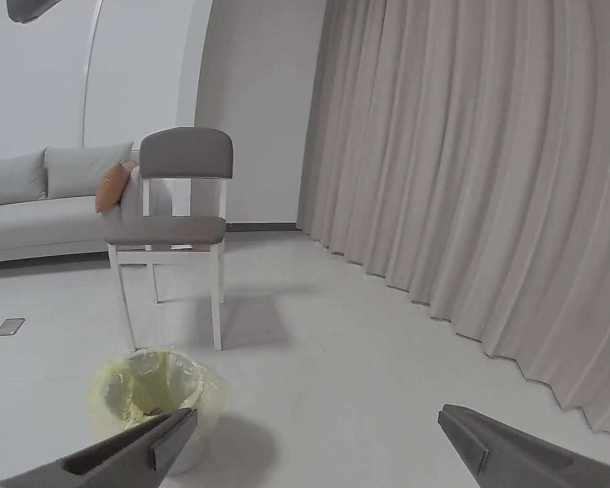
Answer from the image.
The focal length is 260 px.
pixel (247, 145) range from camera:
2.39 m
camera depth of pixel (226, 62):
2.09 m
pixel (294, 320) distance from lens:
1.18 m
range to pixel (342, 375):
0.86 m
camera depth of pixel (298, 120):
2.52 m
